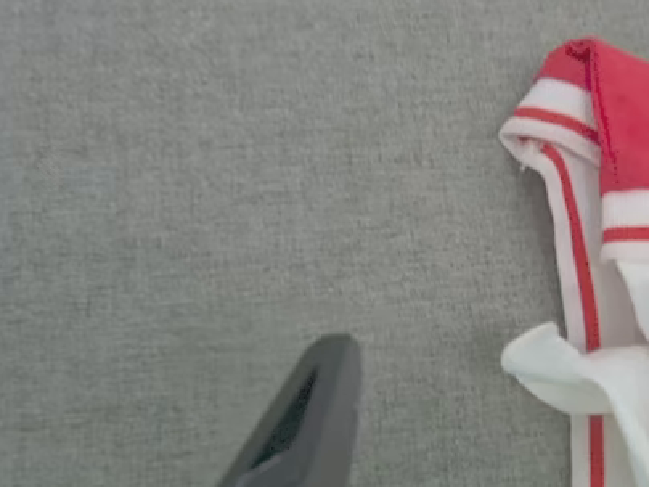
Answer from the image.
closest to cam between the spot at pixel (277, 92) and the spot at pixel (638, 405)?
The spot at pixel (638, 405).
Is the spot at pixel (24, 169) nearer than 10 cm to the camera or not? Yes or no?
No.
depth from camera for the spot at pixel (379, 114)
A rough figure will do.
22 cm.
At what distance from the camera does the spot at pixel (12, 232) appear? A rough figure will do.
21 cm.
